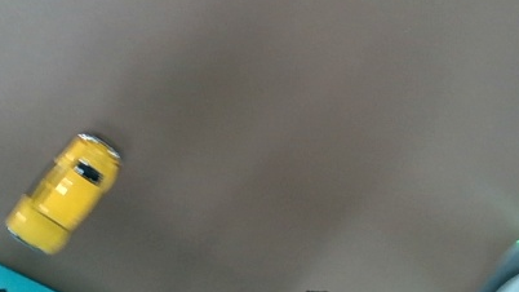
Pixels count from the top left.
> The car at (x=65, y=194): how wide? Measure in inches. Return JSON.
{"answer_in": 1.9}
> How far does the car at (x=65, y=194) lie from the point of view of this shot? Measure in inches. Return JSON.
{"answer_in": 14.9}
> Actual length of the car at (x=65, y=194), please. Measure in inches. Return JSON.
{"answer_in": 3.9}
